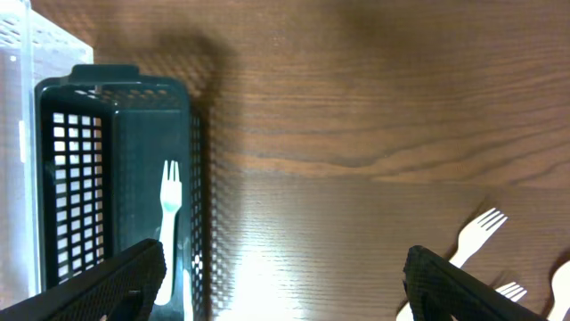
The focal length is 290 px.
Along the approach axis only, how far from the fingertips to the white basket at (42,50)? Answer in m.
0.182 meters.
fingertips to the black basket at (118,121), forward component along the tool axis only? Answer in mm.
228 millimeters.
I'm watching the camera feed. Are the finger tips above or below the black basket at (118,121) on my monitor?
Below.
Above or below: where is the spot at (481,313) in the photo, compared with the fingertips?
Below.
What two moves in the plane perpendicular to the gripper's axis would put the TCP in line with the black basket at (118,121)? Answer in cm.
Left by 18.0 centimeters / down by 2.2 centimeters.
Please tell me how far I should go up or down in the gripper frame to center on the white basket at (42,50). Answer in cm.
Up by 5.4 centimeters.
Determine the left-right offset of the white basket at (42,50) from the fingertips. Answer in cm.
Left by 20.2 centimeters.
